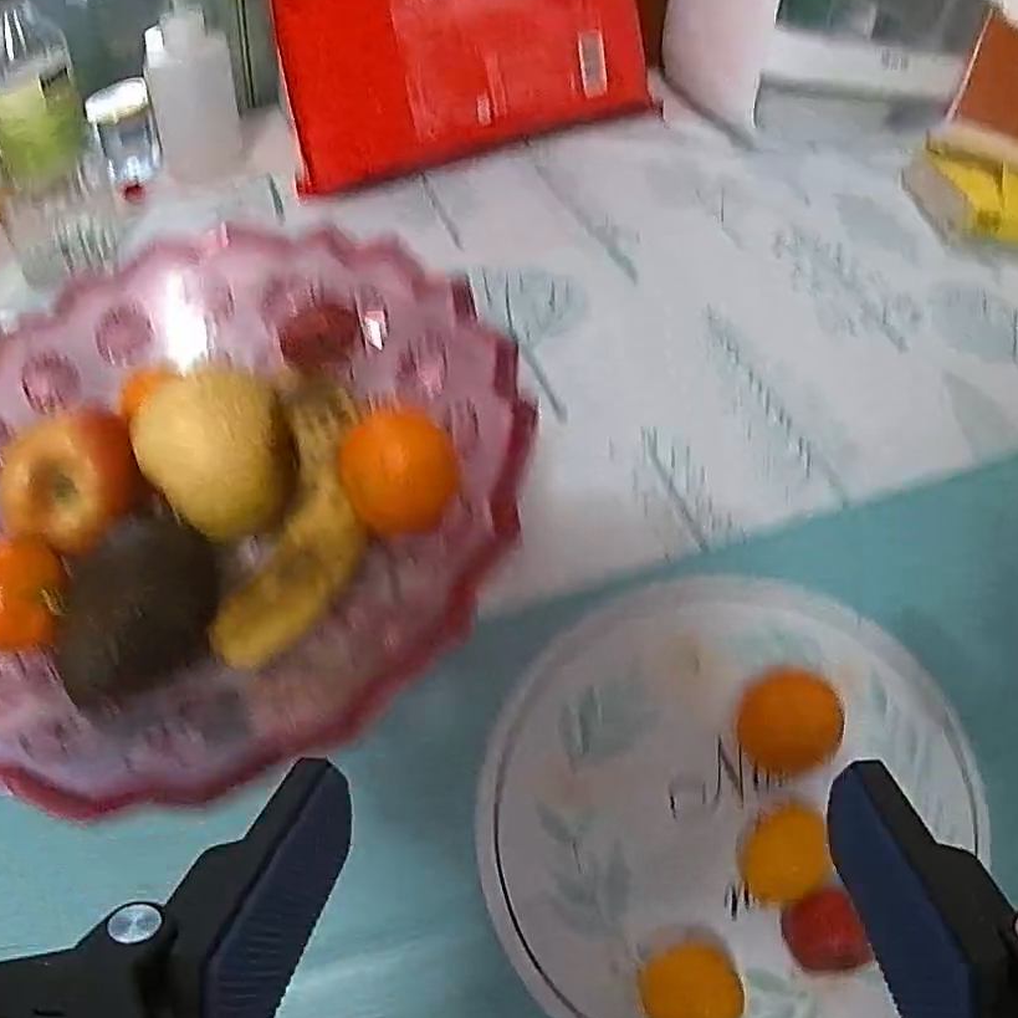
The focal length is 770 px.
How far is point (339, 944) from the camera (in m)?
0.230
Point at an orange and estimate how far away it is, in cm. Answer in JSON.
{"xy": [400, 467], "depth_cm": 24.5}
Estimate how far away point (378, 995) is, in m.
0.222
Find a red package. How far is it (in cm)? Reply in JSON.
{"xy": [421, 59], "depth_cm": 40.1}
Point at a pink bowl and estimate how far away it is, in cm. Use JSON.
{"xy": [187, 742], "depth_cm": 21.5}
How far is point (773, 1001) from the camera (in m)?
0.233
